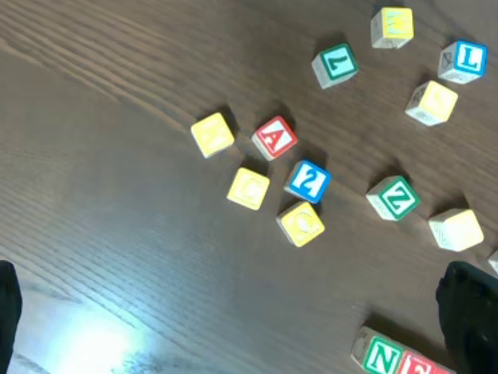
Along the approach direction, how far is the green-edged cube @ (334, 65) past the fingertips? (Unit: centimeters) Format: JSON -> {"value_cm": 32.4}
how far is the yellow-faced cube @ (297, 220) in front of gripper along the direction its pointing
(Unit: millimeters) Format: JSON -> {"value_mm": 241}
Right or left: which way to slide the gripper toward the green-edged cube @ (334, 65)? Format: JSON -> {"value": "right"}
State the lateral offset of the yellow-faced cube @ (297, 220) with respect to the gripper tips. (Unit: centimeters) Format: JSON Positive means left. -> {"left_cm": -6.4}
